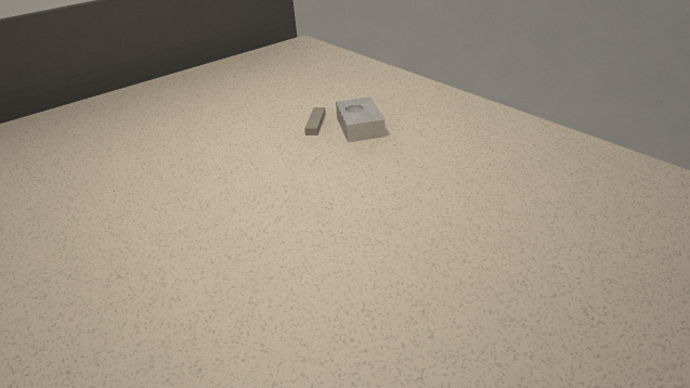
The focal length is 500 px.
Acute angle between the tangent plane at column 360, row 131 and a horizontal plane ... 90°
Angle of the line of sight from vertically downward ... 55°
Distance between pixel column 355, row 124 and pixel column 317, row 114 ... 9.5 centimetres
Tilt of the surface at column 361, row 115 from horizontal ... 5°
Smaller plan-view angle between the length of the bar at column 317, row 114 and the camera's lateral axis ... 82°
